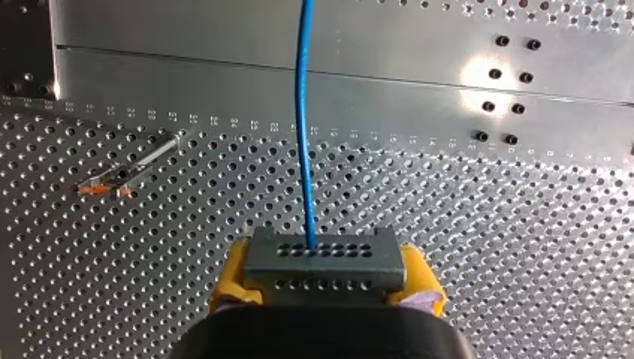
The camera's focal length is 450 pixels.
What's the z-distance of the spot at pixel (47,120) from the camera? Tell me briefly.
44.3 centimeters or so.
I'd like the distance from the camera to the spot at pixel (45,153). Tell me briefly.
Close to 45.4 centimeters.
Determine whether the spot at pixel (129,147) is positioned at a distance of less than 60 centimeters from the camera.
Yes.
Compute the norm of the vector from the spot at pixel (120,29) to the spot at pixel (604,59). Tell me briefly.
Around 45.6 centimeters, point to point.
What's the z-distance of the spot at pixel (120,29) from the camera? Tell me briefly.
Depth: 41.8 centimeters.
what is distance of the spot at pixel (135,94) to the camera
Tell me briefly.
It's roughly 43.6 centimeters from the lens.
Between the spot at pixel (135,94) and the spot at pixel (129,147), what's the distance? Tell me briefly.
Somewhere around 5.3 centimeters.
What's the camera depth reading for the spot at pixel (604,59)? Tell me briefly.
That's 42.9 centimeters.
